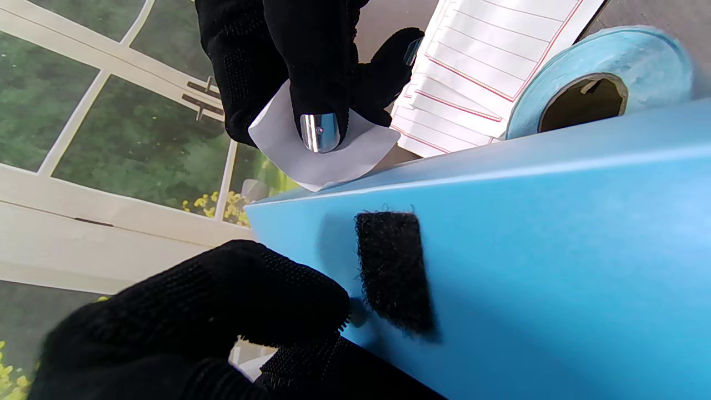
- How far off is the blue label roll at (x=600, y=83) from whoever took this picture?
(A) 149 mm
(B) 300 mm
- A
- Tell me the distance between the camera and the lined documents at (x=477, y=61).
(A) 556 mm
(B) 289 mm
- B
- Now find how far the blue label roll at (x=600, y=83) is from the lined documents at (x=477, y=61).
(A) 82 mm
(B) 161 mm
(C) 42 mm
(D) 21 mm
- B
